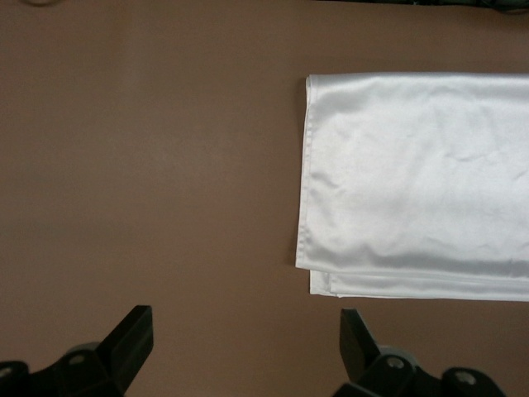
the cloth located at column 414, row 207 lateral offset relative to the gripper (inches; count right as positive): +9.7
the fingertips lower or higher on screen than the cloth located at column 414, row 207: lower
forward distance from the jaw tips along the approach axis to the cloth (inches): 13.9
